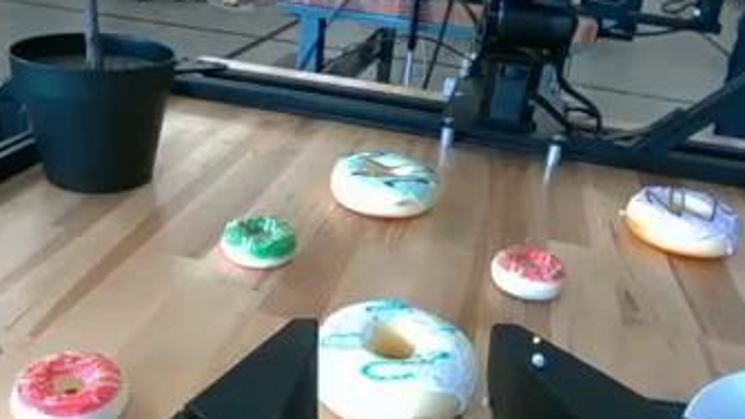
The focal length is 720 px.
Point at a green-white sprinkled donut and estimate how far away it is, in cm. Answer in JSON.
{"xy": [256, 240], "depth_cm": 47.5}
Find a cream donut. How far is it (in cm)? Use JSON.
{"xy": [395, 353], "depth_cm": 37.0}
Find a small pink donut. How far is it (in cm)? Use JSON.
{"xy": [69, 386], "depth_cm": 32.2}
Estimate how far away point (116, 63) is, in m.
0.583
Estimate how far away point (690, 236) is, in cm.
53.9
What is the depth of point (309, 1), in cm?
177.8
